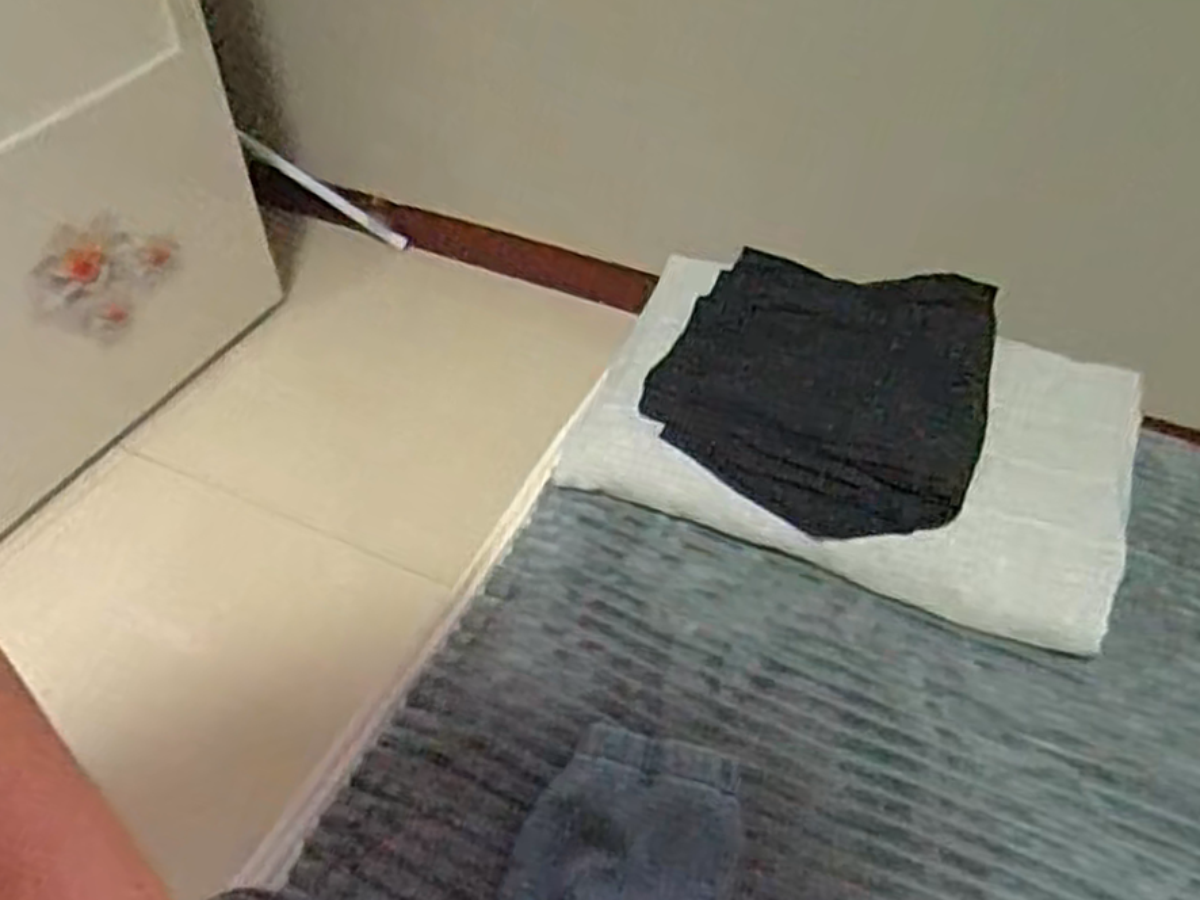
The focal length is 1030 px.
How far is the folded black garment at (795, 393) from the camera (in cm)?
93.9
